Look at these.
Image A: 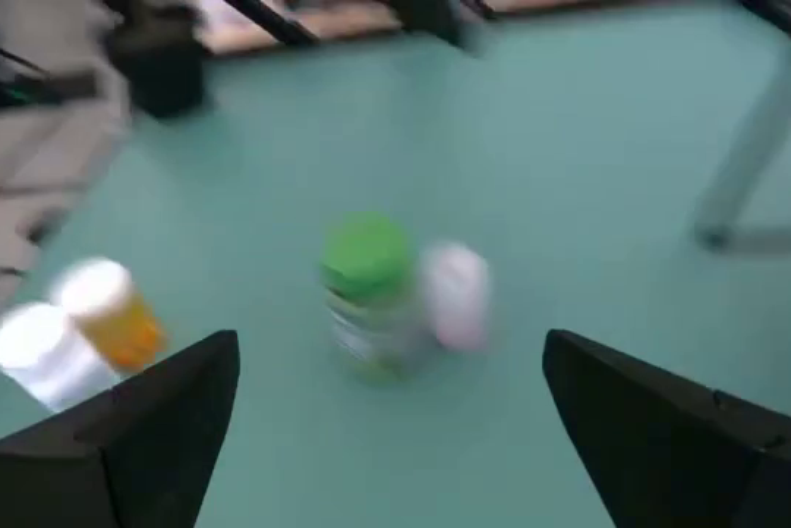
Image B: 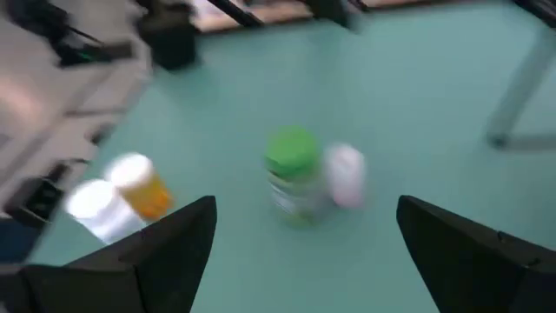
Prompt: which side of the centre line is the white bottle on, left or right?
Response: left

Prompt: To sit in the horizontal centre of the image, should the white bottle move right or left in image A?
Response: right

